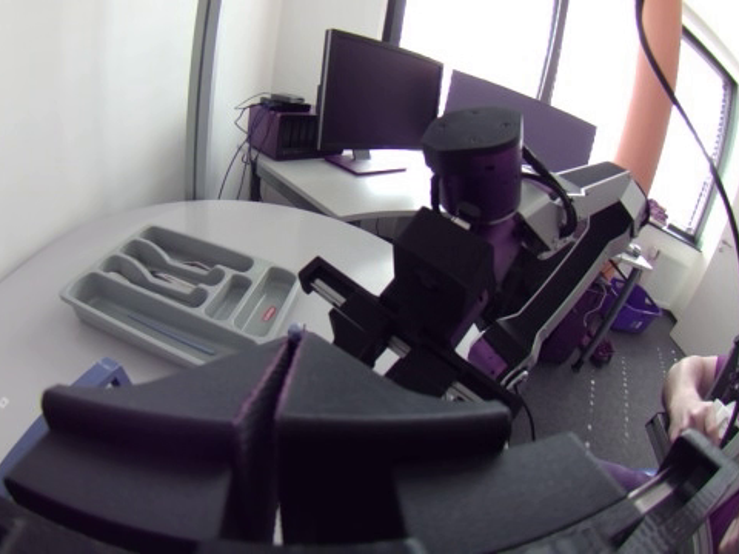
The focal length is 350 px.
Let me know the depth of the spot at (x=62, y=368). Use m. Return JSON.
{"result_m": 0.36}
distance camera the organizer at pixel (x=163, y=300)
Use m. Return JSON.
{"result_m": 0.48}
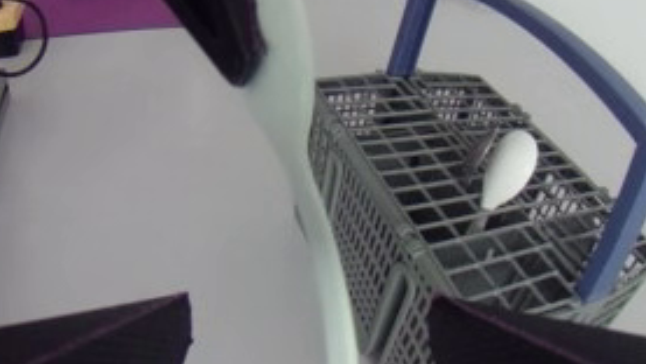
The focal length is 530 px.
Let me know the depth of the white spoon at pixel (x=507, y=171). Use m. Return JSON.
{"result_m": 0.25}
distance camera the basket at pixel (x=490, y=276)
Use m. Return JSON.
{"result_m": 0.24}
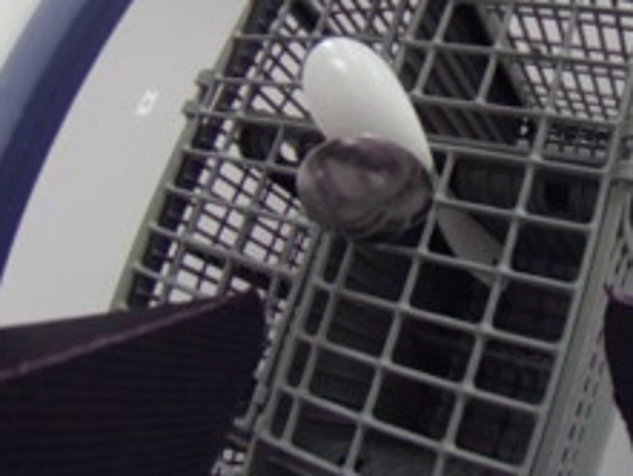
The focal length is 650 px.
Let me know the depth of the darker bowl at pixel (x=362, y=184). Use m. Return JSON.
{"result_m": 0.14}
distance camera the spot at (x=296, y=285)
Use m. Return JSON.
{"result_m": 0.17}
